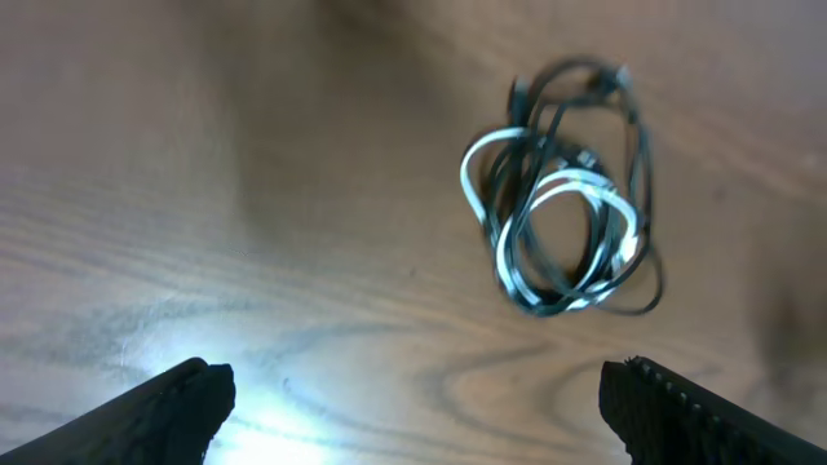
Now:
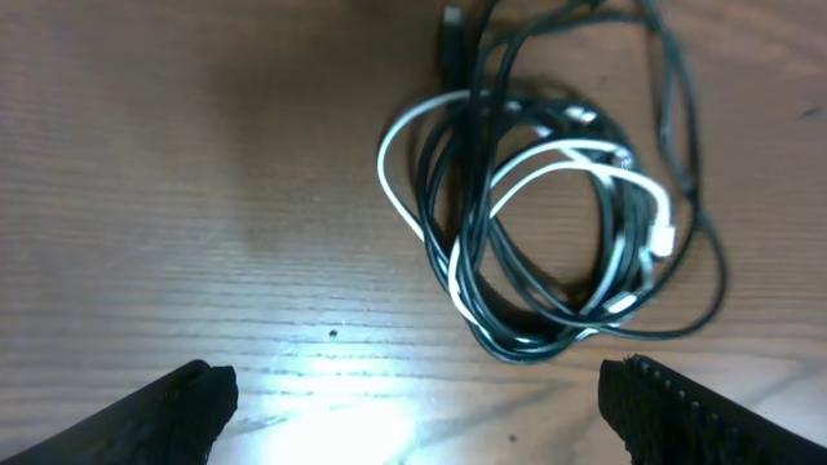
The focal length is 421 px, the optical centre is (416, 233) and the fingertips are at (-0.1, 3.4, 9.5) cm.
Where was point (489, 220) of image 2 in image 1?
[528, 213]
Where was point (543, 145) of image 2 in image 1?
[564, 171]
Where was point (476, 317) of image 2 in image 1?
[510, 277]
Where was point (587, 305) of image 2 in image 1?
[577, 285]
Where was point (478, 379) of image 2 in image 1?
[498, 327]
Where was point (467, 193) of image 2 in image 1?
[517, 193]
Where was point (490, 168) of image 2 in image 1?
[535, 179]
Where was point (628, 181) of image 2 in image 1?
[612, 205]
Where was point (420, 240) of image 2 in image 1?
[479, 221]
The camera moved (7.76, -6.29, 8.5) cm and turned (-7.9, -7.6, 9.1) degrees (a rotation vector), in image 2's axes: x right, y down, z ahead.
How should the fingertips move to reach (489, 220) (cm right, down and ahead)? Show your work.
Match in image 1: (528, 213)
Lens distortion: small
Corrected for the turn = (528, 213) rotated by (7.9, 7.6, -9.1) degrees = (583, 129)
Parallax in x = 583 − 489 = 94 px
Pixels from centre = 583 − 416 = 167 px
Depth = (focal length × move right − pixels from centre × move ahead) / parallax = (421 × 7.76 − 167 × 8.5) / 94 = (3266.96 − 1419.5) / 94 = 1847.46 / 94 = 19.7 cm
Right of the camera = (x − centre x) × depth / focal length = (489 − 416) × 19.7 / 421 = 3.4 cm
Down from the camera = (y − centre y) × depth / focal length = (220 − 233) × 19.7 / 421 = -0.6 cm
From the fingertips = (right, down, depth) − fingertips = (3.4, -0.6, 19.7) − (-0.1, 3.4, 9.5) = (3.5, -4.0, 10.2) cm
Between the fingers? no
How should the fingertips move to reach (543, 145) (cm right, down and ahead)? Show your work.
Match in image 1: (564, 171)
Lens distortion: small
Corrected for the turn = (564, 171) rotated by (7.9, 7.6, -9.1) degrees = (619, 75)
Parallax in x = 619 − 543 = 76 px
Pixels from centre = 619 − 416 = 203 px
Depth = (focal length × move right − pixels from centre × move ahead) / parallax = (421 × 7.76 − 203 × 8.5) / 76 = (3266.96 − 1725.5) / 76 = 1541.46 / 76 = 20.3 cm
Right of the camera = (x − centre x) × depth / focal length = (543 − 416) × 20.3 / 421 = 6.1 cm
Down from the camera = (y − centre y) × depth / focal length = (145 − 233) × 20.3 / 421 = -4.2 cm
From the fingertips = (right, down, depth) − fingertips = (6.1, -4.2, 20.3) − (-0.1, 3.4, 9.5) = (6.2, -7.6, 10.8) cm
Between the fingers? no
